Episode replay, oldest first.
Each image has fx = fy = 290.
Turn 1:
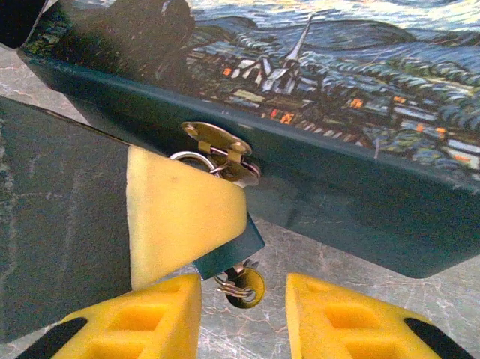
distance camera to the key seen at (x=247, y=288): 4.6 inches
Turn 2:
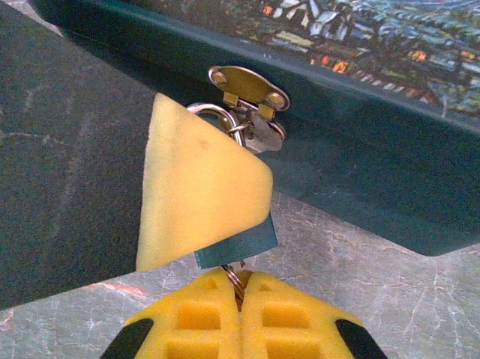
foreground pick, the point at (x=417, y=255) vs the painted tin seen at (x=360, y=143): The painted tin seen at (x=360, y=143)
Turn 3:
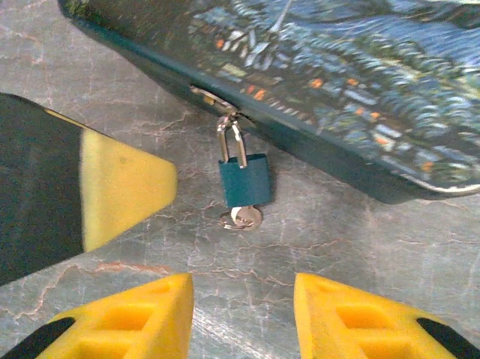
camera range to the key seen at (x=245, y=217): 6.5 inches
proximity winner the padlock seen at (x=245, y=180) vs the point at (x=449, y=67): The point at (x=449, y=67)
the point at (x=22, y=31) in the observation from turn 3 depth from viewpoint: 9.4 inches
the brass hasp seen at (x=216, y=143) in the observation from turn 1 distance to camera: 4.0 inches
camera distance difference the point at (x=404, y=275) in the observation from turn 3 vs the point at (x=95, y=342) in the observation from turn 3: 3.2 inches
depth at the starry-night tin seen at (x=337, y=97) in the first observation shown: 3.3 inches
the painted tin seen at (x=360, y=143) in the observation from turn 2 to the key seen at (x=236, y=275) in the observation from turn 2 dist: 2.0 inches
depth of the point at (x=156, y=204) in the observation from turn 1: 3.1 inches
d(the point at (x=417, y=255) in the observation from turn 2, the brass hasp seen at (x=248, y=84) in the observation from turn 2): 5.4 inches
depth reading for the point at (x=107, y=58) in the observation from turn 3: 8.2 inches
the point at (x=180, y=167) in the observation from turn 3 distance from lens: 7.1 inches
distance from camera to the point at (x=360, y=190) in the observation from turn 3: 5.8 inches
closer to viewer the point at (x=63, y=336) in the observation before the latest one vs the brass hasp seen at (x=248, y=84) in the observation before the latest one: The brass hasp seen at (x=248, y=84) in the observation before the latest one
